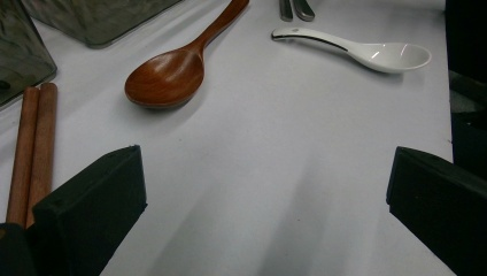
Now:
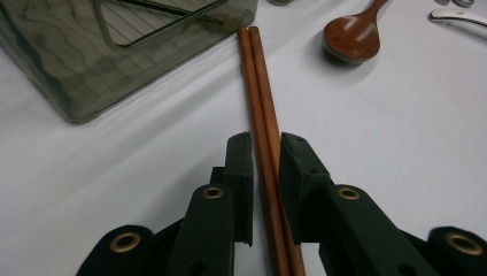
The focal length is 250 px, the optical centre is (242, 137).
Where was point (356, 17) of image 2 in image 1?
[171, 54]
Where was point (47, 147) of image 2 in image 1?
out of view
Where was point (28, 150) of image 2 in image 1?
out of view
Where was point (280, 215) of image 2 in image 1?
out of view
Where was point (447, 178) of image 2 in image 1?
[267, 227]
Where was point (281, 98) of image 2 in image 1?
[71, 170]
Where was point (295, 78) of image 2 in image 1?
[97, 139]
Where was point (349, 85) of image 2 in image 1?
[166, 133]
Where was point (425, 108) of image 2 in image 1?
[254, 142]
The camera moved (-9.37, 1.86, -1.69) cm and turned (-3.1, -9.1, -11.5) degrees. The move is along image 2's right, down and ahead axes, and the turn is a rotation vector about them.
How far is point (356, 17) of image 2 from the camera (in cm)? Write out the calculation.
In image 1: (171, 54)
Lens distortion: small
Without the rotation = (171, 54) rotated by (3.1, 9.1, 11.5) degrees = (230, 33)
Shift in x = 230 - 356 = -126 px
Pixels from centre = 230 - 242 = -12 px
Depth = (focal length × move right - pixels from centre × move ahead) / shift = (250 × (-9.37) - (-12) × (-1.69)) / (-126) = (-2342.5 - 20.28) / (-126) = -2362.78 / (-126) = 18.8 cm
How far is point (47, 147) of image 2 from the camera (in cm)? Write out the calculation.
In image 1: out of view, so can't triangulate
Estimated depth ≈ 12.4 cm
